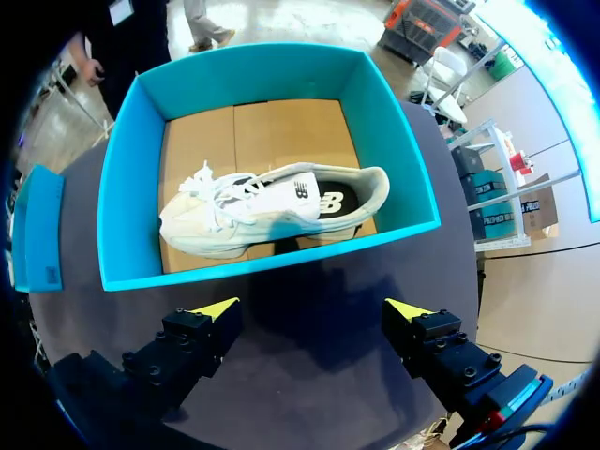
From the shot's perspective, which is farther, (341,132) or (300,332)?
(341,132)

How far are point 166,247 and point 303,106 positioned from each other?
0.34m

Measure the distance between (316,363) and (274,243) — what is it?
0.21 m

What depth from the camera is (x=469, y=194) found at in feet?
3.44

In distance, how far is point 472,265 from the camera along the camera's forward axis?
1.256 feet

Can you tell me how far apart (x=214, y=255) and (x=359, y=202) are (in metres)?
0.20

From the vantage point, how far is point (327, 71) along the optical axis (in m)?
0.26

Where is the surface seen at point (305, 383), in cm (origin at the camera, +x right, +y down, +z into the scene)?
(-1.4, 26.2, 26.3)

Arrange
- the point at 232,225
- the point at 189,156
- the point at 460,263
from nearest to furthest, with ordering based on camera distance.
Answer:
the point at 232,225, the point at 189,156, the point at 460,263

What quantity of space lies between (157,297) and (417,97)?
2320 millimetres

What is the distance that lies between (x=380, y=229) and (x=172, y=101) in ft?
1.40

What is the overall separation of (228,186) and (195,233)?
0.215 feet

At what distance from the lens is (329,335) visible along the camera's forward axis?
0.28 metres

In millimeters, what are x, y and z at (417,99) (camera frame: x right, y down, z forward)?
(1064, -1330, 1477)

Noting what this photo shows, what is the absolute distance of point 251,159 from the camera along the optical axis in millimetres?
291

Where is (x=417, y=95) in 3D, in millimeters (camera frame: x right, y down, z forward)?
(1068, -1383, 1456)

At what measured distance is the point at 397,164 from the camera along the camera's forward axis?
23.9cm

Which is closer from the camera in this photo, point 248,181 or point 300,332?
point 248,181

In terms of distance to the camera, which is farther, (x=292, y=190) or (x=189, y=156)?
(x=189, y=156)

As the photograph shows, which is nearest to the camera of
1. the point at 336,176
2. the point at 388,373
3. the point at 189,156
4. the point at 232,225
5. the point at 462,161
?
the point at 232,225

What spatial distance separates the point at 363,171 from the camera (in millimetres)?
214

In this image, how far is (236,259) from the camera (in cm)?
27.0

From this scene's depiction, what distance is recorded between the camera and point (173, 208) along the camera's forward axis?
197 millimetres
